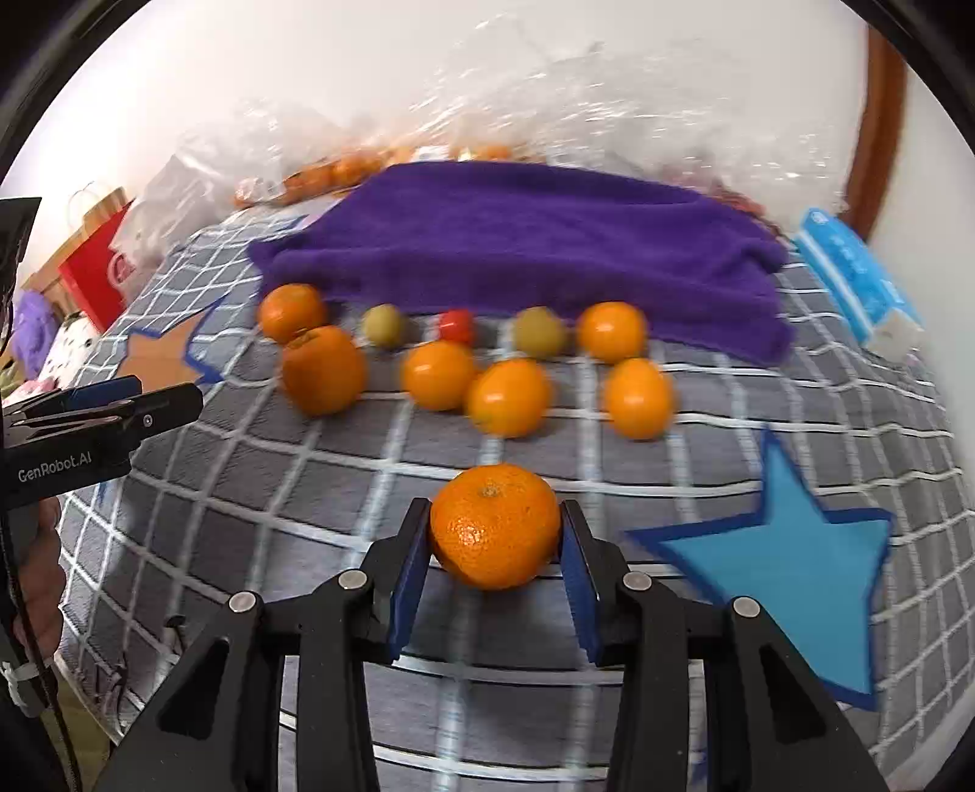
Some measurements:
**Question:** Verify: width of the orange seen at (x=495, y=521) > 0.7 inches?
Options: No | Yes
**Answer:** Yes

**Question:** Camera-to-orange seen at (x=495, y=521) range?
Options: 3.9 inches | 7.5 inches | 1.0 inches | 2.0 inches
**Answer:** 3.9 inches

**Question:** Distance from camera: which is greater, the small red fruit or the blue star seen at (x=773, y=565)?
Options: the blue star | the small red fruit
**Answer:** the small red fruit

